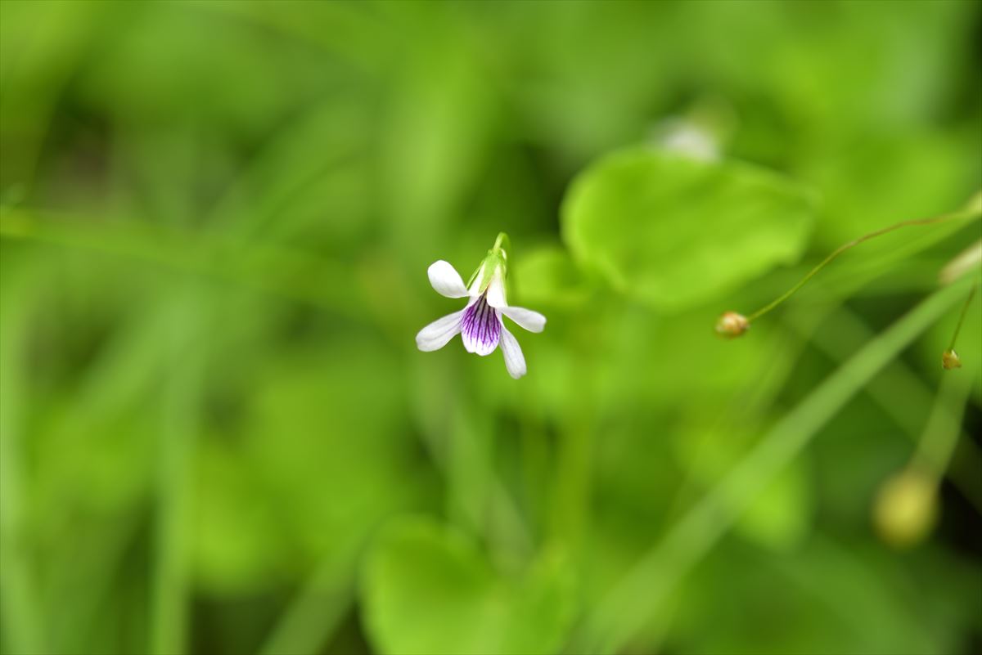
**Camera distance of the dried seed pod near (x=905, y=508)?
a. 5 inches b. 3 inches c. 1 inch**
a

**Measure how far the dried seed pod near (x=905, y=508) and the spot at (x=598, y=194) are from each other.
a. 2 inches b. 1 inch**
a

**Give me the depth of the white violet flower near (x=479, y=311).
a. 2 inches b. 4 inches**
b

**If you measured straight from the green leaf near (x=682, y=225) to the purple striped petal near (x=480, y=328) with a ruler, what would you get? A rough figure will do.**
1 inch.

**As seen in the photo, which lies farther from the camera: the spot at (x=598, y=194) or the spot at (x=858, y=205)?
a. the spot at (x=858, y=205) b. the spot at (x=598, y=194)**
a

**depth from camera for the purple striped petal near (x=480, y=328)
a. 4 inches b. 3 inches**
a

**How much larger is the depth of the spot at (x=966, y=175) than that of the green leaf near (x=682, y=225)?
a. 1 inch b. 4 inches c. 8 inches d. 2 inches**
a

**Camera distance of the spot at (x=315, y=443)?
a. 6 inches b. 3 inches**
a

